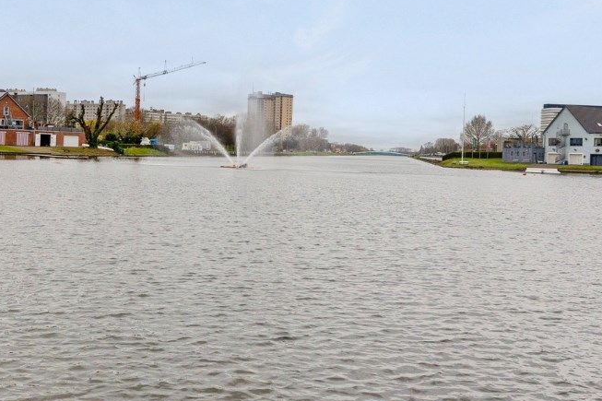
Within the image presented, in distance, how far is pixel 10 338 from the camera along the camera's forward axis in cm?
1272

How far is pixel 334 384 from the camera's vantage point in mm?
11153

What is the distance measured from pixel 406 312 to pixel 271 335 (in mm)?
3492

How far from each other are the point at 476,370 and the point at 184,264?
10290 millimetres

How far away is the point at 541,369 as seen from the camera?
12426 millimetres

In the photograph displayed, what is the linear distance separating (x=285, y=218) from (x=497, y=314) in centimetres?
1902

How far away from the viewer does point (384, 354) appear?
12829mm

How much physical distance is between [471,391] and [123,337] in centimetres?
558

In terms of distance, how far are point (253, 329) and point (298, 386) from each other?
3.12 meters

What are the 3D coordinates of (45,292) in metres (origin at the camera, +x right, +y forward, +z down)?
(-5.36, 16.30, 1.92)

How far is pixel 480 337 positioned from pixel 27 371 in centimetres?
766

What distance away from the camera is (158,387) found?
1061 cm

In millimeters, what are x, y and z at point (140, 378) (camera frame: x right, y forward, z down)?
(-2243, 10949, 2447)

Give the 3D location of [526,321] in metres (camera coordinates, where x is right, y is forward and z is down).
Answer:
(4.33, 15.71, 2.31)

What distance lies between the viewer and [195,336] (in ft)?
43.8

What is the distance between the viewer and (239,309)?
1554cm

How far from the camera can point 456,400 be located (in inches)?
425

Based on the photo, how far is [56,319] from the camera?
555 inches
